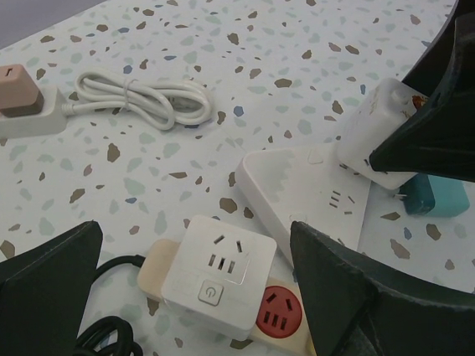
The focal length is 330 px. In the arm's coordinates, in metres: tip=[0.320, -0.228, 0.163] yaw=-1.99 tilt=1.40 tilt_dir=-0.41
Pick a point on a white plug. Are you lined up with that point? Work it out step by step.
White plug: pixel (217, 276)
Going straight down, the gripper lands at: (204, 267)
Gap right in the image ~ 0.008 m
Gap up in the image ~ -0.006 m
Image right, in the arm's axes = (cos(yaw), sin(yaw)) = (cos(-1.99), sin(-1.99)) = (-0.407, -0.913)
Image up, in the arm's axes = (-sin(yaw), cos(yaw)) = (0.913, -0.407)
Move = gap right * image right + gap up * image up = 0.008 * (-0.407, -0.913) + (-0.006) * (0.913, -0.407) = (-0.009, -0.005) m
Goal = tip + move = (0.320, -0.228) + (-0.009, -0.005) = (0.311, -0.233) m
Distance to move = sqrt((-0.009)**2 + (-0.005)**2) = 0.010 m
Lined up (within 0.02 m)? 0.010 < 0.02, so yes
